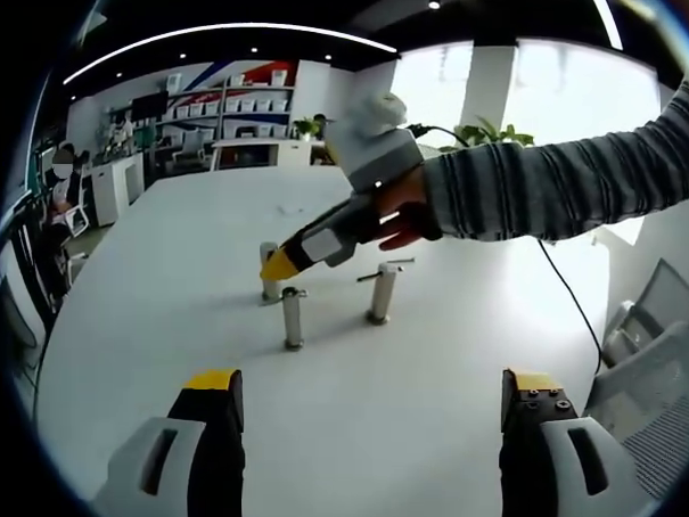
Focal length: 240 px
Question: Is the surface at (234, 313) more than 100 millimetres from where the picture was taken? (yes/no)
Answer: yes

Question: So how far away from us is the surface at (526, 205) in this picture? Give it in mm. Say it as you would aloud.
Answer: one hundred thirty-nine millimetres

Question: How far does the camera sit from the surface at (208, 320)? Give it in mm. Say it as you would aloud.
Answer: two hundred nineteen millimetres

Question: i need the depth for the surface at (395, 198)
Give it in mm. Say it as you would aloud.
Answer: one hundred seventy-nine millimetres

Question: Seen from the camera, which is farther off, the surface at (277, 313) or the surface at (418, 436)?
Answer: the surface at (277, 313)

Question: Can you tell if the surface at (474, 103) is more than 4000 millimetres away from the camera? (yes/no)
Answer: no

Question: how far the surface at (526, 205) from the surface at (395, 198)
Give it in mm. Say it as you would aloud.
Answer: one hundred three millimetres

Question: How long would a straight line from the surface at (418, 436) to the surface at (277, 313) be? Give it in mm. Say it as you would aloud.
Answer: one hundred seventy-nine millimetres

